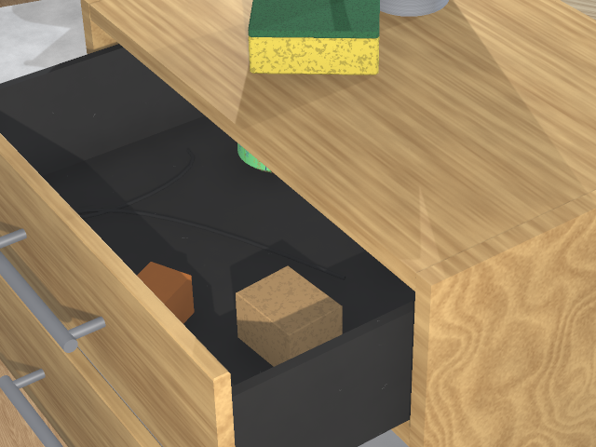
distance camera to the box at (286, 316) (cm):
102
pixel (407, 95) z distance from camera (cm):
108
farther object (pixel (9, 418) | pixel (130, 254)):
pixel (9, 418)
distance from camera to pixel (112, 297) (cm):
96
line length pixel (407, 95) to pixel (526, 432) (cm):
27
